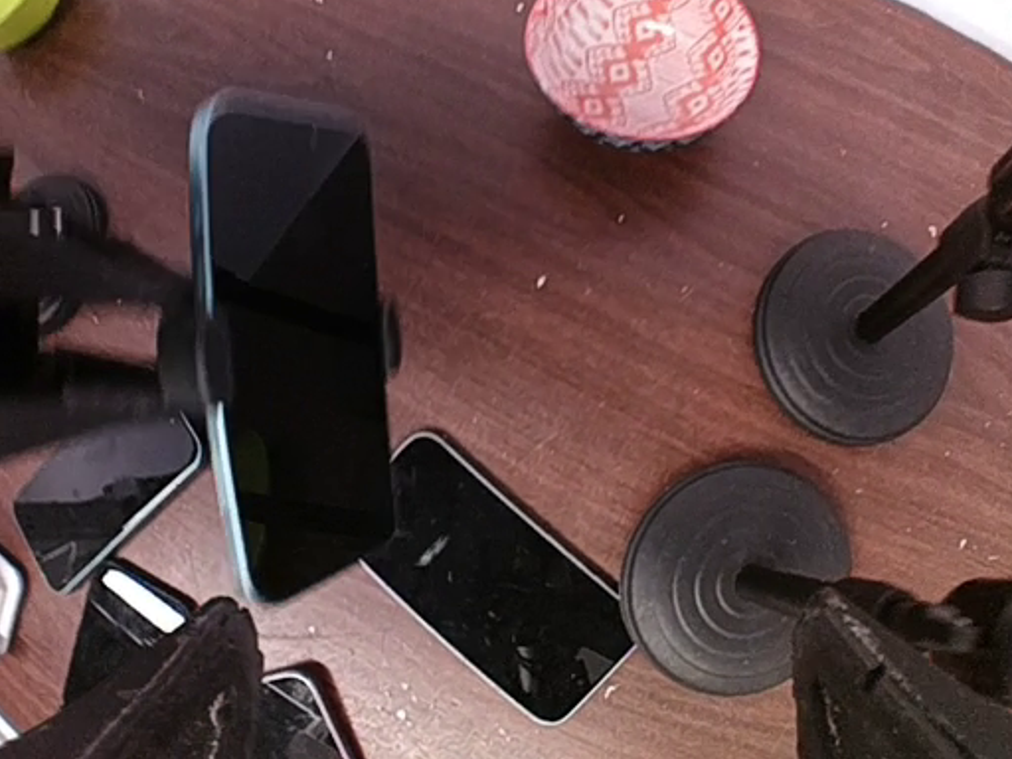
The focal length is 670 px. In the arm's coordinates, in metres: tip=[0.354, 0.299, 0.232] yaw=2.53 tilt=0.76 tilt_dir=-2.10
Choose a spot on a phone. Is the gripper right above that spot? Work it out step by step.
Phone: at (289, 348)
Where the gripper would land: (559, 556)
Offset right in the picture ≈ -0.071 m
Offset up in the picture ≈ 0.065 m
Picture right, in the arm's axes = (cos(yaw), sin(yaw)) = (cos(2.53), sin(2.53)) = (-0.819, 0.574)
Picture up, in the arm's axes = (-sin(yaw), cos(yaw)) = (-0.574, -0.819)
Move = offset right × picture right + offset up × picture up = -0.071 × (-0.819, 0.574) + 0.065 × (-0.574, -0.819) = (0.021, -0.094) m
Goal = tip + move = (0.354, 0.299) + (0.021, -0.094) = (0.375, 0.205) m
Length of the move = √(0.021² + (-0.094)²) = 0.096 m
Lined up (within 0.02 m)? 0.096 ≥ 0.02, so no
